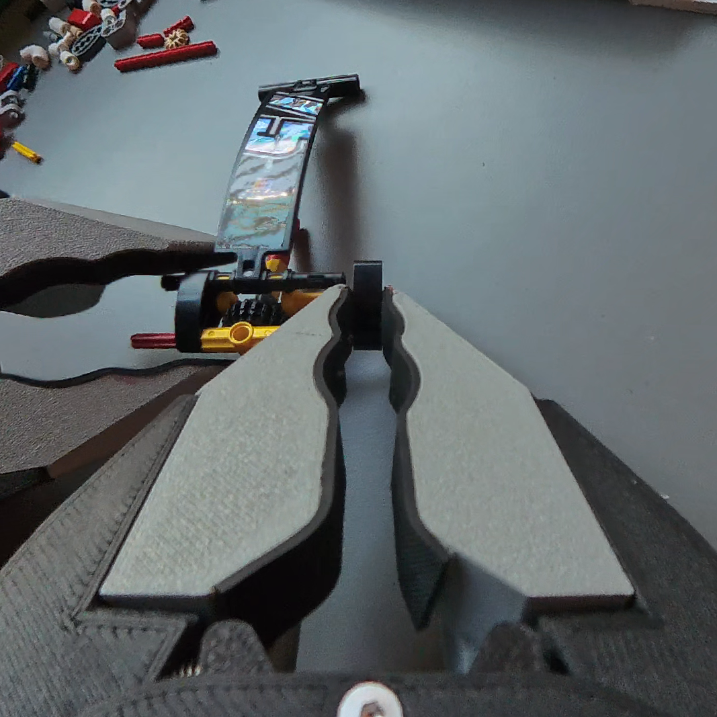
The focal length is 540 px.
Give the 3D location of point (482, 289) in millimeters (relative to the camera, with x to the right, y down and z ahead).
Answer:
(37, -21, 162)

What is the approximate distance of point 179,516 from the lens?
0.245 feet

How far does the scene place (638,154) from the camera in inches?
6.12

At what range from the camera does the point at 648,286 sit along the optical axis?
14.3 cm

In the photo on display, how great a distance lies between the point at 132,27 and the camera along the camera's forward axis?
285mm

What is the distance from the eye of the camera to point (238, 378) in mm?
100

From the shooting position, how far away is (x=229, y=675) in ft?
0.177

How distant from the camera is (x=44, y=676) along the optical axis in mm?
58

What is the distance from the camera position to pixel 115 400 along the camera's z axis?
0.477 feet

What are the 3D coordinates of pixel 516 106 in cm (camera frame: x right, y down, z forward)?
(5.3, -8.5, 17.7)

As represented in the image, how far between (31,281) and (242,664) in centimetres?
13.5

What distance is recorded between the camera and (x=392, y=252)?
179mm

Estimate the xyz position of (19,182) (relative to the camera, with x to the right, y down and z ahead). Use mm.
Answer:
(-177, -93, 284)
